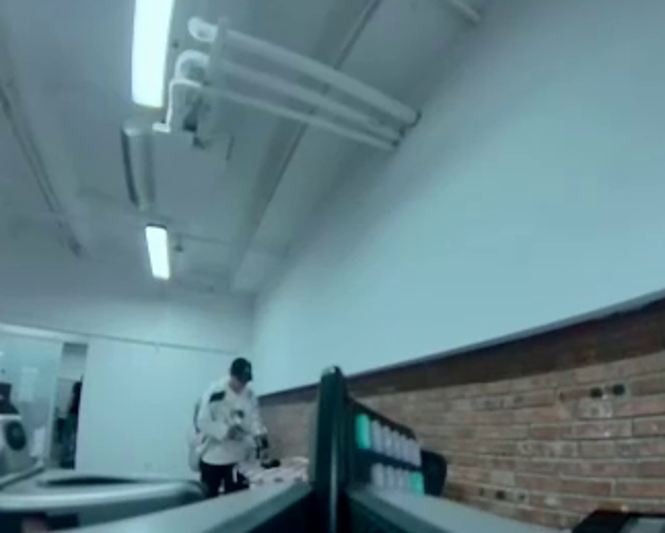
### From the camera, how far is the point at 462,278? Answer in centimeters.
I'd say 117.0 cm.

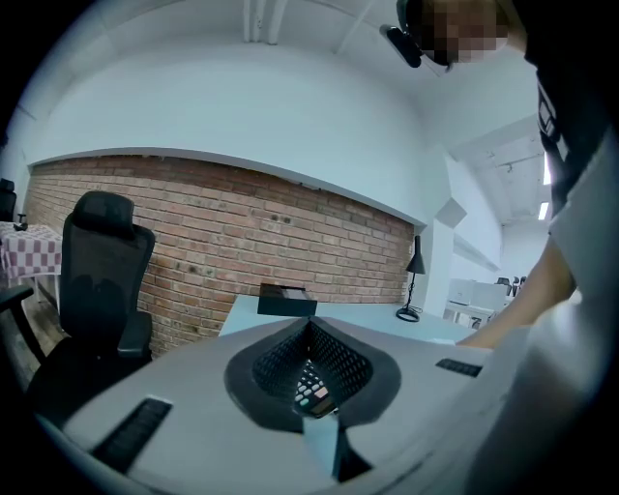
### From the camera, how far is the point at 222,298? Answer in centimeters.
I'd say 66.6 cm.

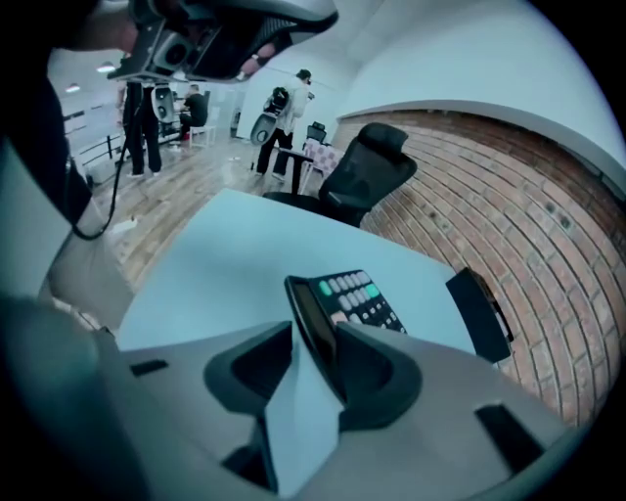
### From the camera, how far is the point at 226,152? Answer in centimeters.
I'd say 231.1 cm.

